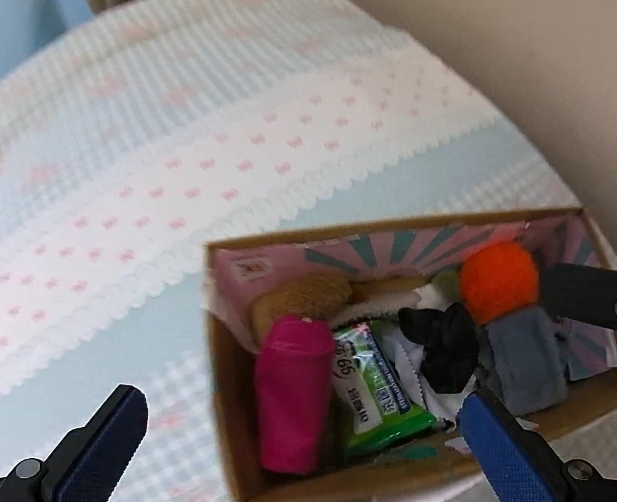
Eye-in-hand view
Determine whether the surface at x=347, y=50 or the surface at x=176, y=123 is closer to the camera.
surface at x=176, y=123
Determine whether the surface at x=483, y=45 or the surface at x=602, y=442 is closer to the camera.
surface at x=602, y=442
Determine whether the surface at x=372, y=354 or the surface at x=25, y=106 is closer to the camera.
surface at x=372, y=354
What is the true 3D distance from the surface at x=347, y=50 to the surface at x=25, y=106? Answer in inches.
18.3
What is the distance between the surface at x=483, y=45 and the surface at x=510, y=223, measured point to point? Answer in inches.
19.9
